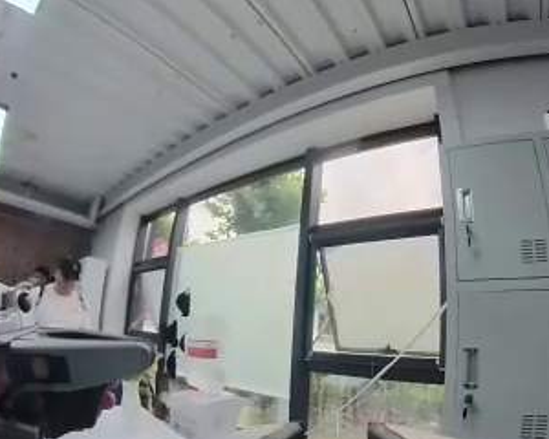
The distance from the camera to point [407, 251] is 1.53 metres.
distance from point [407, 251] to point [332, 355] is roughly 0.79 metres
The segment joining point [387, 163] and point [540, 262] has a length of 1.44 metres.
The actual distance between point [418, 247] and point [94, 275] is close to 3.49 metres.
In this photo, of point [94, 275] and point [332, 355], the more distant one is point [94, 275].
